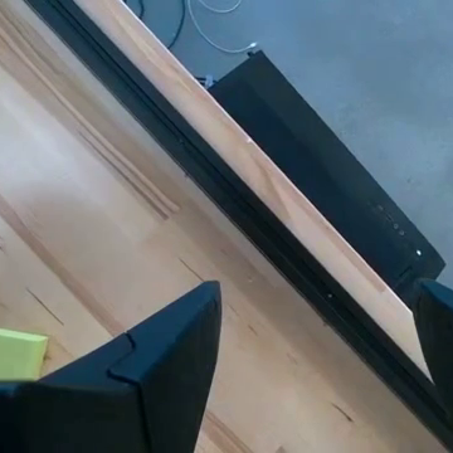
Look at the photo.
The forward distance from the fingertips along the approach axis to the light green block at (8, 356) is 0.081m.
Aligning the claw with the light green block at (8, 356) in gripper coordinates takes 0.157m to the left and 0.084m down.
